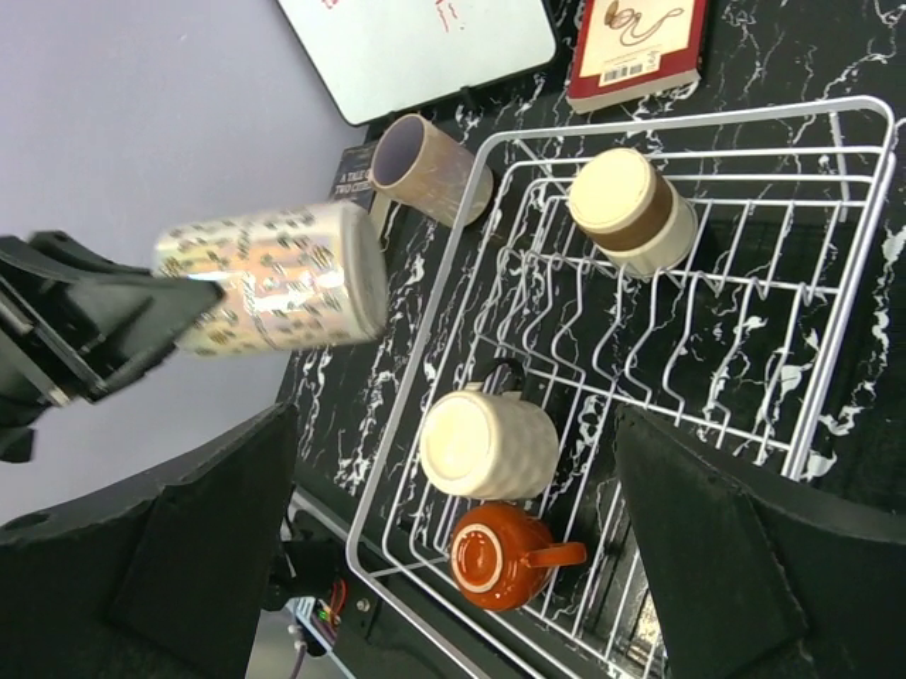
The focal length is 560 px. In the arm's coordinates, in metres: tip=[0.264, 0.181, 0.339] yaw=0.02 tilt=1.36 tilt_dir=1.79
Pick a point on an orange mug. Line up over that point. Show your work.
Orange mug: pixel (504, 552)
Spot straight below the gripper: (780, 515)
Gap right in the image ≈ -0.173 m
Gap up in the image ≈ -0.019 m
Image right, in the arm's axes = (cos(yaw), sin(yaw)) = (cos(0.02), sin(0.02)) = (1.000, 0.020)
Image up, in the arm's axes = (-sin(yaw), cos(yaw)) = (-0.020, 1.000)
Move = gap right × image right + gap up × image up = -0.173 × (1.000, 0.020) + (-0.019) × (-0.020, 1.000) = (-0.173, -0.022) m
Goal = tip + move = (0.264, 0.181) + (-0.173, -0.022) = (0.091, 0.159) m
Length of the move = √((-0.173)² + (-0.022)²) = 0.174 m
Lined up already (within 0.02 m)? 0.174 ≥ 0.02, so no
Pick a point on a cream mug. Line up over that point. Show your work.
Cream mug: pixel (489, 446)
Spot straight below the gripper: (780, 515)
Gap right in the image ≈ -0.158 m
Gap up in the image ≈ 0.054 m
Image right, in the arm's axes = (cos(yaw), sin(yaw)) = (cos(0.02), sin(0.02)) = (1.000, 0.020)
Image up, in the arm's axes = (-sin(yaw), cos(yaw)) = (-0.020, 1.000)
Move = gap right × image right + gap up × image up = -0.158 × (1.000, 0.020) + 0.054 × (-0.020, 1.000) = (-0.159, 0.051) m
Goal = tip + move = (0.264, 0.181) + (-0.159, 0.051) = (0.105, 0.232) m
Length of the move = √((-0.159)² + 0.051²) = 0.167 m
Lined up already (within 0.02 m)? 0.167 ≥ 0.02, so no
